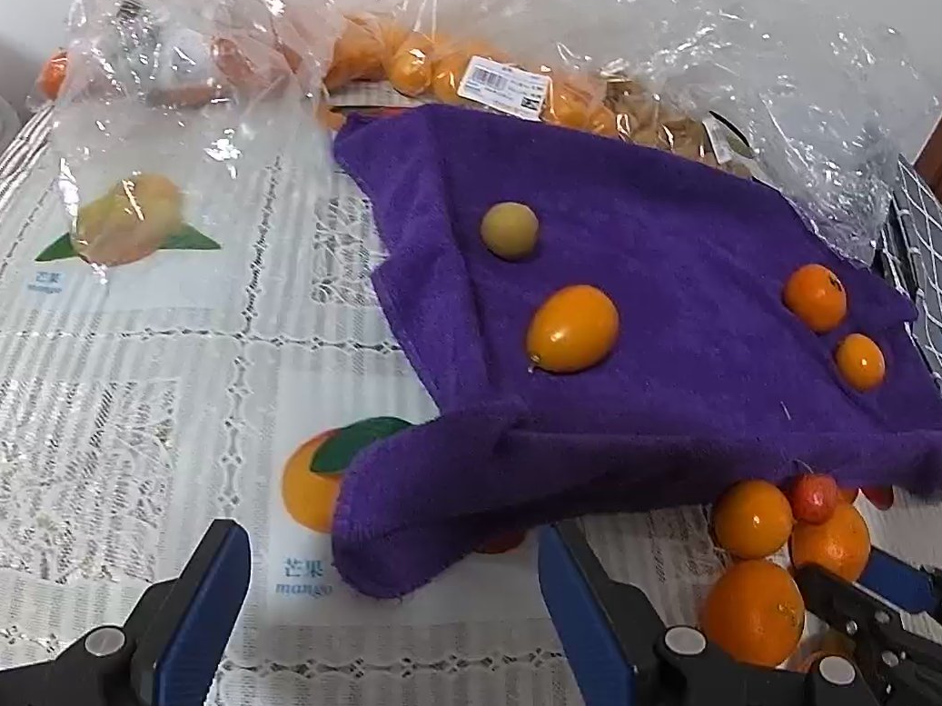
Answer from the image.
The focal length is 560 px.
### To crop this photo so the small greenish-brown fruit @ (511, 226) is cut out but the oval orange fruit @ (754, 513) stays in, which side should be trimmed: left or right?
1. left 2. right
1

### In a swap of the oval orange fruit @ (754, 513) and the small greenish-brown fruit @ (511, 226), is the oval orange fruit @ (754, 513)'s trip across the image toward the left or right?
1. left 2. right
1

